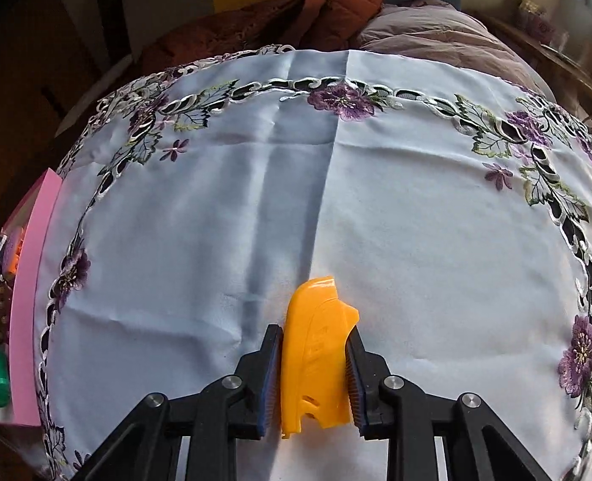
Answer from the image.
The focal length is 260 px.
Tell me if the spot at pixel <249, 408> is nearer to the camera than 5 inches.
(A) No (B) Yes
B
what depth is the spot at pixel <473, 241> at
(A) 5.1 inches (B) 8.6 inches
A
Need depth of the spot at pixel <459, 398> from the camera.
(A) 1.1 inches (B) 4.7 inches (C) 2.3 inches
C
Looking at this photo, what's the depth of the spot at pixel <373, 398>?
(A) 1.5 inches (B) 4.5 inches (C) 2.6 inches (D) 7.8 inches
C
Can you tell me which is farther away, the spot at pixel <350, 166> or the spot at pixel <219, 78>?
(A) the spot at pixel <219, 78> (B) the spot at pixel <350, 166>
A
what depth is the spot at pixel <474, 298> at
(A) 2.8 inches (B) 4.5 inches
B
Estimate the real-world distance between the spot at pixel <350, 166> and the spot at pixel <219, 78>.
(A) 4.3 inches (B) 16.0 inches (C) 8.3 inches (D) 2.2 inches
C
